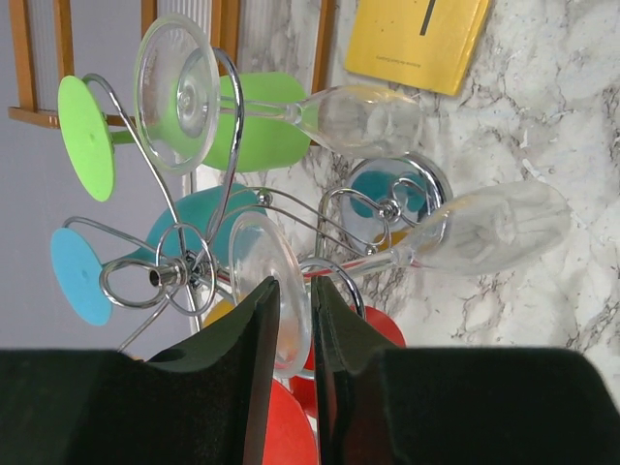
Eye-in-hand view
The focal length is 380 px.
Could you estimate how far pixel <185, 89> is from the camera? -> 6.9in.
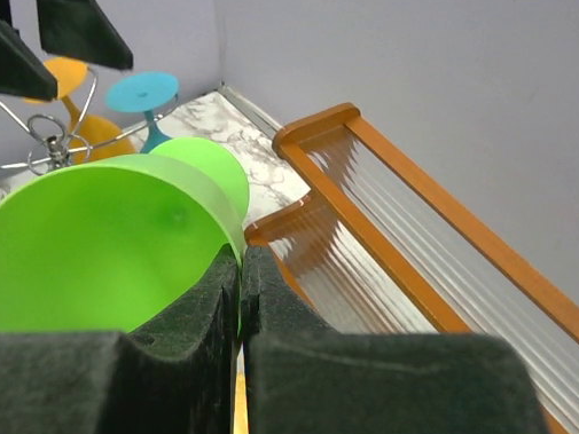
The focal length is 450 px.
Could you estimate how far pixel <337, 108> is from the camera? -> 19.0in.
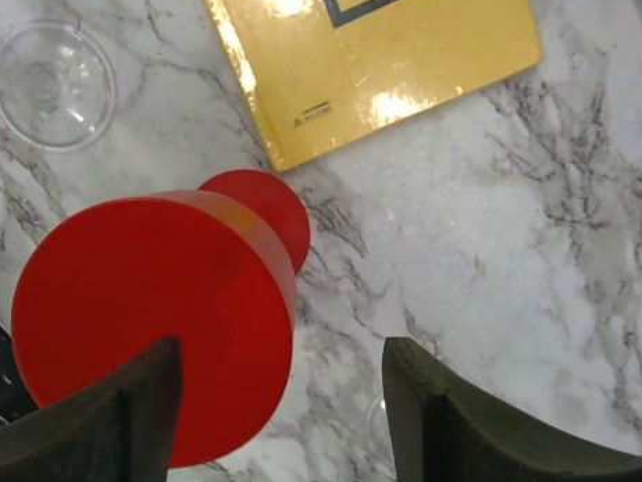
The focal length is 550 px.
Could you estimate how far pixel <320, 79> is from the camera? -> 11.2in.
